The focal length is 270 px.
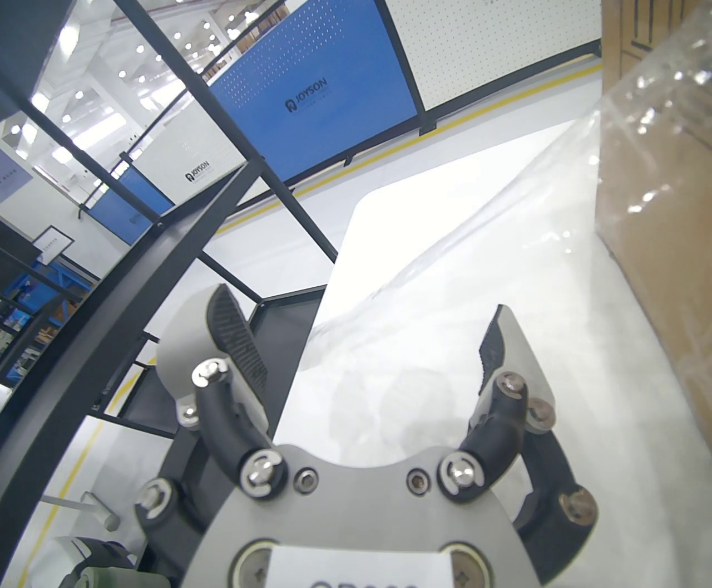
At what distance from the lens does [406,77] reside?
70.51 inches

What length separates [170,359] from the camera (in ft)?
0.25

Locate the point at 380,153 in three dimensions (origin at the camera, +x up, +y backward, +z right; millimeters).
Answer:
(1159, -2175, 148)

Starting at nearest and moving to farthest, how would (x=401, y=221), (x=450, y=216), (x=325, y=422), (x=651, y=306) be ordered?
(x=651, y=306) < (x=325, y=422) < (x=450, y=216) < (x=401, y=221)

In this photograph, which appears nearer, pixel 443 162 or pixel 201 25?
pixel 443 162

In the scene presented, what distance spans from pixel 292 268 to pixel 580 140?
161.8 cm

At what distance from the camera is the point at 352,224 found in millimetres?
363

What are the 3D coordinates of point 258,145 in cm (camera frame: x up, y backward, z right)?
(134.0, -234.4, -93.8)

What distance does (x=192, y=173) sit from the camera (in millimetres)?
2612

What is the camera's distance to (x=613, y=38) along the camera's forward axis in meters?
0.10

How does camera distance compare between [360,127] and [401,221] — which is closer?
[401,221]

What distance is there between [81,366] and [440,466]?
315 mm

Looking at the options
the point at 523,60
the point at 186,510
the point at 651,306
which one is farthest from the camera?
the point at 523,60

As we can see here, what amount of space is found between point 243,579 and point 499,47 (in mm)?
2390

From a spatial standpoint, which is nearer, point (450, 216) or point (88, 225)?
point (450, 216)

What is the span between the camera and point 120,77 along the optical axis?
9.836 ft

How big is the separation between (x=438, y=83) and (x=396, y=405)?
7.480 ft

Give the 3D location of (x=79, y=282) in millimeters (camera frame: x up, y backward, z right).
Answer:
(133, -2708, -3088)

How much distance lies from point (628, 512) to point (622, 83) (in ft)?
0.64

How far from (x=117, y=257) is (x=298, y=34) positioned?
342.4 cm

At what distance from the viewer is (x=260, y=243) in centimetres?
221.9

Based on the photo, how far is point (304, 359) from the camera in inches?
9.89

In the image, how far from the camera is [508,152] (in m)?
0.29
